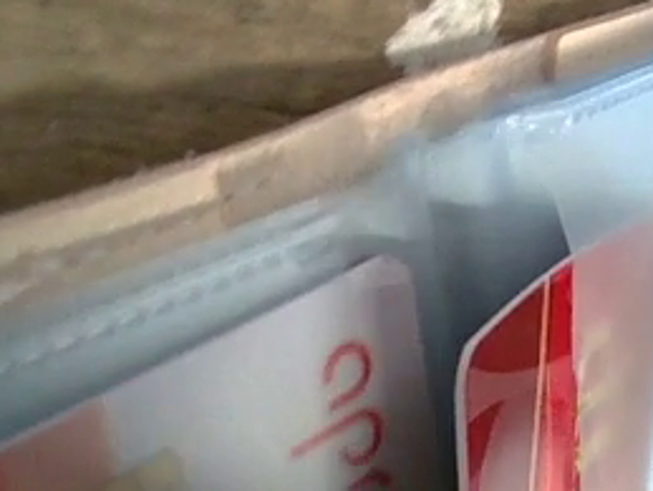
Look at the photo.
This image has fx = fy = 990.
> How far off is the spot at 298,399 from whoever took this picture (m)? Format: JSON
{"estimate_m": 0.083}
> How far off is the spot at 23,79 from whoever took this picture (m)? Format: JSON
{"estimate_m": 0.067}
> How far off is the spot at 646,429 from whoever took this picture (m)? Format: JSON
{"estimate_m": 0.124}
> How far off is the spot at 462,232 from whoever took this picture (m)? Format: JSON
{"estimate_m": 0.095}
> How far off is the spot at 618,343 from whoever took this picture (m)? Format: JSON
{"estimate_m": 0.114}
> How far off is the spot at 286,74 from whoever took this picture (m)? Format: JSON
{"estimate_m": 0.080}
